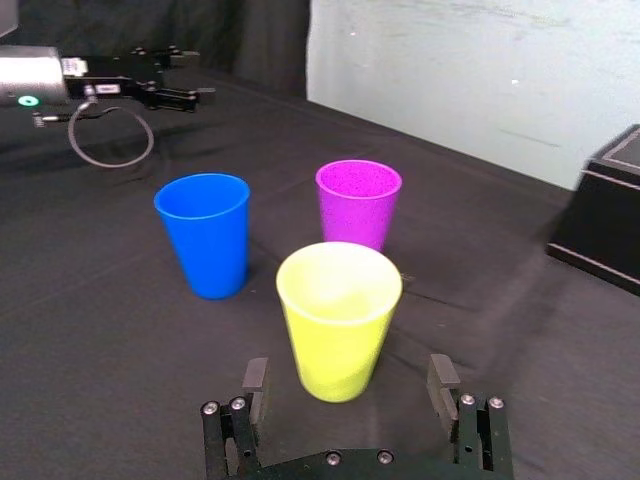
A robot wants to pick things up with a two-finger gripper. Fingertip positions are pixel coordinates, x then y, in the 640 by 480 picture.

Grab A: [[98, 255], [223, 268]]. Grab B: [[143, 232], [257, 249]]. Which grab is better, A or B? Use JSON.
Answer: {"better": "B", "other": "slips"}

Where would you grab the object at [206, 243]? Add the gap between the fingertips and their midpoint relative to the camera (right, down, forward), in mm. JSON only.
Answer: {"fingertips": [[148, 238], [265, 219]], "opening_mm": 85, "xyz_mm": [-85, -13, 291]}

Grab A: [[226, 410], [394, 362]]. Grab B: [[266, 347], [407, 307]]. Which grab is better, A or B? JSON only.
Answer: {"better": "B", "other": "slips"}

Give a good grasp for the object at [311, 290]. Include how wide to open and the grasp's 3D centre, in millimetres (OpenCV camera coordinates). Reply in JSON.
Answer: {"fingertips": [[261, 312], [413, 323]], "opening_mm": 86, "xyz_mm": [7, 40, 222]}

